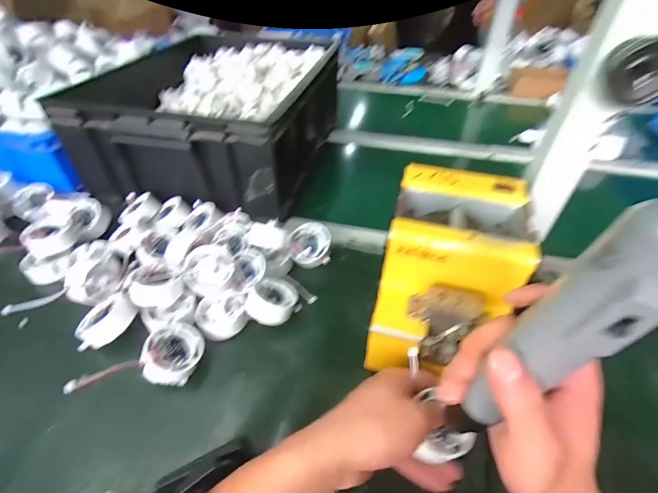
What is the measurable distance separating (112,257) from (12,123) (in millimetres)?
305

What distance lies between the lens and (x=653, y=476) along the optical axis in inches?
15.12

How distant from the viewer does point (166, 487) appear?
264 millimetres

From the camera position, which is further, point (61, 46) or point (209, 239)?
point (61, 46)

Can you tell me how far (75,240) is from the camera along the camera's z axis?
0.491 metres

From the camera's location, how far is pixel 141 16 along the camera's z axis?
1540 mm

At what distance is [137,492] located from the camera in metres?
0.289

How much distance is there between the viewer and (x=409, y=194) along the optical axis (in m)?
0.361

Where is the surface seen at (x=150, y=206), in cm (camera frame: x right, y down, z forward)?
(-27.0, -6.1, 52.2)

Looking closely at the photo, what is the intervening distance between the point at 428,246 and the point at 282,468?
0.664 ft

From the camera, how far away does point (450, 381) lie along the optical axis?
231 mm

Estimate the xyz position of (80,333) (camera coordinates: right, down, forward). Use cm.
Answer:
(-26.9, 9.4, 37.3)

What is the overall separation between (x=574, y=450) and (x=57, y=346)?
0.555 meters

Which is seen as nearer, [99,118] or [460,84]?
[99,118]

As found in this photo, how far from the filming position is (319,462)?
226 mm

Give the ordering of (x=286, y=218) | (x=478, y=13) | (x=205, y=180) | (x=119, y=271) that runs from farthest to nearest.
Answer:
1. (x=478, y=13)
2. (x=286, y=218)
3. (x=205, y=180)
4. (x=119, y=271)

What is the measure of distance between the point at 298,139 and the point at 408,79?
0.654 metres

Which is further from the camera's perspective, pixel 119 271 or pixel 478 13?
pixel 478 13

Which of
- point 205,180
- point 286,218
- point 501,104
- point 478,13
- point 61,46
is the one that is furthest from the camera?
point 478,13

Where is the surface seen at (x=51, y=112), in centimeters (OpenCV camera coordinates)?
(-39.0, -18.8, 48.3)

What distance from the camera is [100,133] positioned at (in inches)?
19.26

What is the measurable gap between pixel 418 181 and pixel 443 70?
88.1 cm

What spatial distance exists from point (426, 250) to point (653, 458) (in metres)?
0.373
